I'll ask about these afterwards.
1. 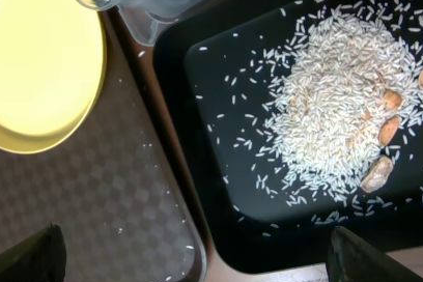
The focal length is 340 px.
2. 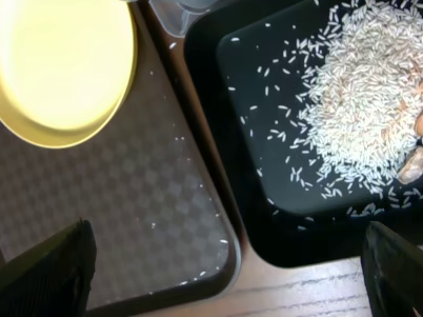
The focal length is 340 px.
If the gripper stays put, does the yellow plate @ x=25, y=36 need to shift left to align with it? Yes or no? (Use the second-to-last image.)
no
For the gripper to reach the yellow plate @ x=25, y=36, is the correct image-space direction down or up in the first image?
up
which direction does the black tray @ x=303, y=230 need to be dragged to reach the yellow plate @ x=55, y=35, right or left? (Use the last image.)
left
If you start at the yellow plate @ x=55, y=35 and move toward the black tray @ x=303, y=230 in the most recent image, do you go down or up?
down
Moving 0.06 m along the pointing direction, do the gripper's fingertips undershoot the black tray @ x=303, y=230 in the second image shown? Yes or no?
yes
